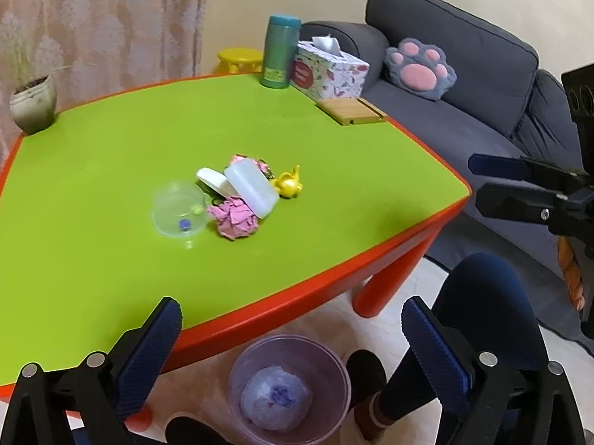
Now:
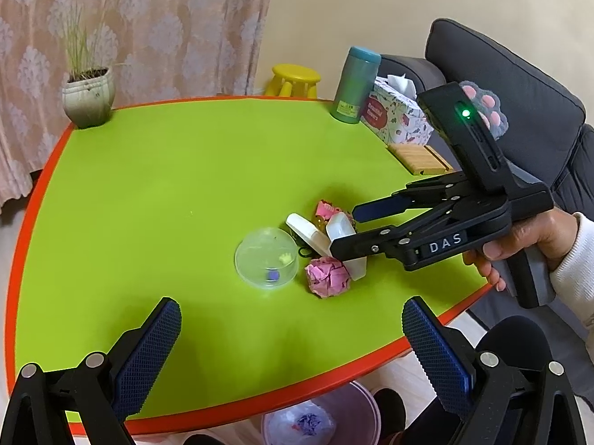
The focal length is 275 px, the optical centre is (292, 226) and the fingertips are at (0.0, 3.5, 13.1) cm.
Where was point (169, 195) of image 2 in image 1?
[102, 174]
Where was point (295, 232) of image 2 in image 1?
[205, 183]
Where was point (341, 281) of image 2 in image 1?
[243, 218]
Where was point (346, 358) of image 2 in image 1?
[260, 294]
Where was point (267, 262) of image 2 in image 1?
[179, 213]
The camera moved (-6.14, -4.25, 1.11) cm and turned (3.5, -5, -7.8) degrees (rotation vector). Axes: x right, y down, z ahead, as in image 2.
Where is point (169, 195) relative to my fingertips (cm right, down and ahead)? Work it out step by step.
In image 1: (102, 174)
Lens distortion: too large to triangulate
Estimated depth ≈ 29.1 cm
Right of the camera ≈ -14.0 cm
Down from the camera ≈ -3.6 cm
Offset = (right, down, depth) − fingertips = (-14.0, -3.6, 29.1) − (0.0, 3.5, 13.1) = (-14.0, -7.1, 16.0) cm
Would the fingertips close on that exact spot? no
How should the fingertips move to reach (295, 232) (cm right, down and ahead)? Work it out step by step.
In image 1: (205, 183)
Lens distortion: small
With the camera's turn undone = (205, 183) rotated by (-3.5, 5, 7.8) degrees = (237, 191)
Disparity in x = 237 − 295 = -58 px
Pixels from centre = 237 − 292 = -55 px
Depth = (focal length × move right − pixels from centre × move ahead) ÷ disparity = (275 × (-6.14) − (-55) × 1.11) ÷ (-58) = (-1688.5 − (-61.05)) ÷ (-58) = -1627.45 ÷ (-58) = 28.1 cm
Right of the camera = (x − centre x) × depth ÷ focal length = (295 − 292) × 28.1 ÷ 275 = 0.3 cm
Down from the camera = (y − centre y) × depth ÷ focal length = (232 − 226) × 28.1 ÷ 275 = 0.6 cm
Offset = (right, down, depth) − fingertips = (0.3, 0.6, 28.1) − (0.0, 3.5, 13.1) = (0.3, -2.9, 15.0) cm
Would the fingertips close on that exact spot? no
